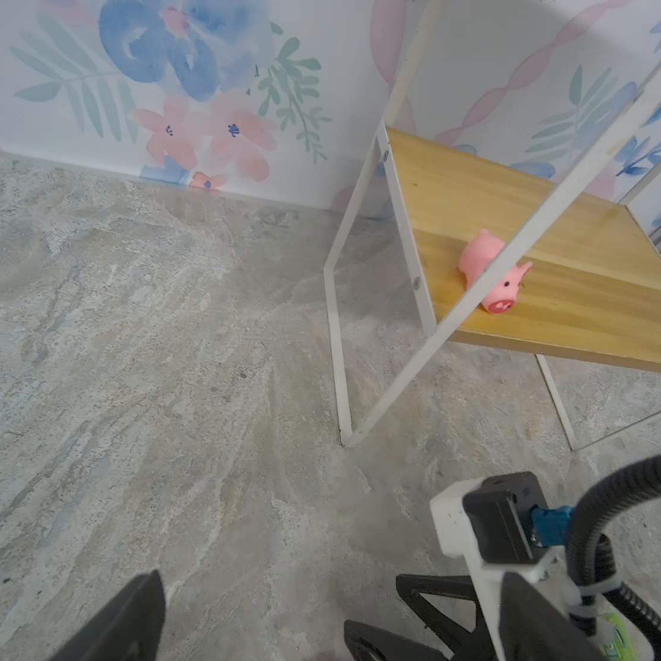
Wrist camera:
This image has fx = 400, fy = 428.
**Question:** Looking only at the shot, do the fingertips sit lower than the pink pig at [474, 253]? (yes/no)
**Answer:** Yes.

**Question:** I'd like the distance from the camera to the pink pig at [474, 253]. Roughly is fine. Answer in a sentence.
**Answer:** Its depth is about 253 millimeters.

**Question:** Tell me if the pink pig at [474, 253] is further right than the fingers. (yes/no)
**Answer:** Yes.

